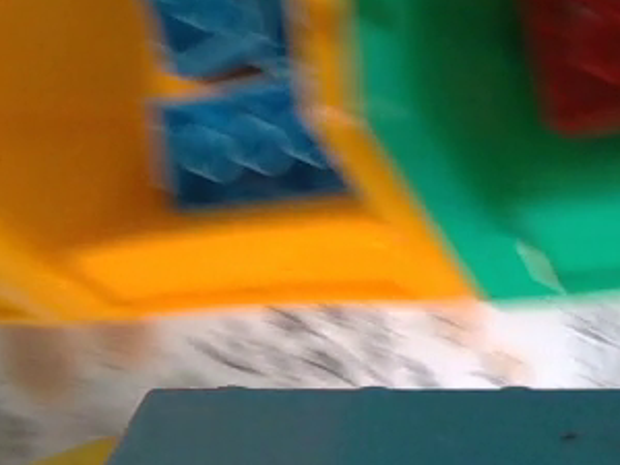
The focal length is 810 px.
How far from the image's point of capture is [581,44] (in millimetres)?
159

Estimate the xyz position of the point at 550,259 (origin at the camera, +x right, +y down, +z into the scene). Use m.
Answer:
(0.047, 0.005, 0.153)

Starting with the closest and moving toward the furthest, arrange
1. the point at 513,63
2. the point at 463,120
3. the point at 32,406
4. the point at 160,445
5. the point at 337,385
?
the point at 160,445 < the point at 463,120 < the point at 513,63 < the point at 337,385 < the point at 32,406

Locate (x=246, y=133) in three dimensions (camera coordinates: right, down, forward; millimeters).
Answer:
(-16, -26, 211)

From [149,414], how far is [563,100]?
114 millimetres

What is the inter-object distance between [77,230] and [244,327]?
57mm

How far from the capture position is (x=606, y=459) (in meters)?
0.069

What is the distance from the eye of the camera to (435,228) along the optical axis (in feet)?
0.490

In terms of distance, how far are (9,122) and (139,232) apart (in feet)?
0.137

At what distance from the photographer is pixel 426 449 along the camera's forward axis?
0.239 ft

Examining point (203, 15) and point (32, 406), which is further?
point (32, 406)

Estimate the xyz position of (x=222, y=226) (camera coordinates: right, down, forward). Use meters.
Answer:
(-0.020, -0.002, 0.197)

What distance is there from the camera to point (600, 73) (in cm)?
15.8

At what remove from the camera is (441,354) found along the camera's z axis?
0.215 m

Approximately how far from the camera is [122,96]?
243mm

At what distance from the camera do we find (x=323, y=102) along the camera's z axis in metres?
0.135

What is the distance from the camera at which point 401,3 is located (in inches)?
4.89

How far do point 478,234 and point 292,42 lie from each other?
3.24 inches

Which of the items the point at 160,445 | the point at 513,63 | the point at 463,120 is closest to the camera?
the point at 160,445

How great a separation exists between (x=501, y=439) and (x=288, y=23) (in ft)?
0.499

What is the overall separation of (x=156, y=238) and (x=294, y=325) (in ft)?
0.179

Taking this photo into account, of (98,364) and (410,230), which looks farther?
(98,364)

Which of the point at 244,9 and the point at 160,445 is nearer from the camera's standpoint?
the point at 160,445
